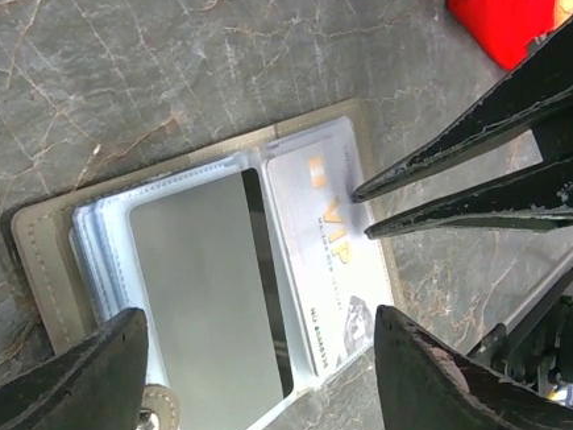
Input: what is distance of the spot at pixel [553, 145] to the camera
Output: It's about 21.5 centimeters away.
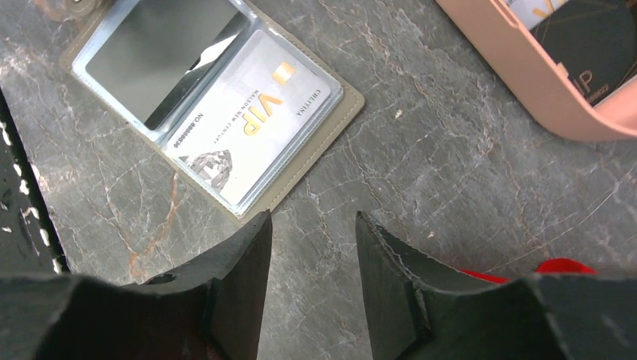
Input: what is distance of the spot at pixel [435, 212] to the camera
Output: It's about 18.8 centimeters away.
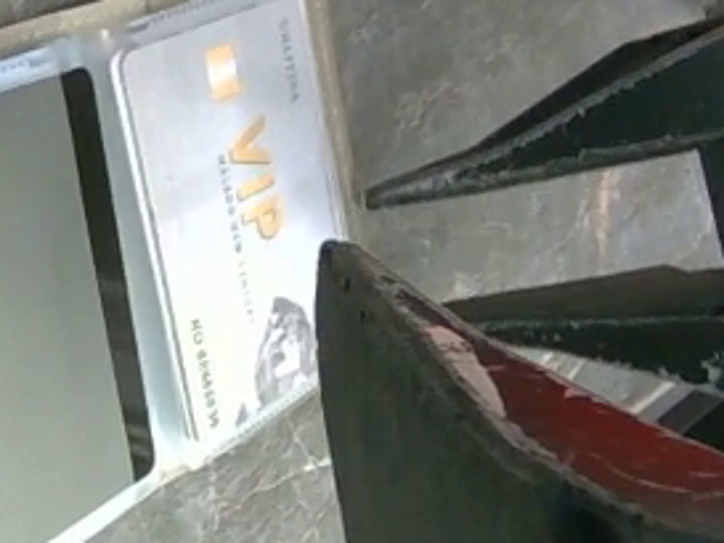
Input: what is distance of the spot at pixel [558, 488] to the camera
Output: It's about 8.0 centimeters away.
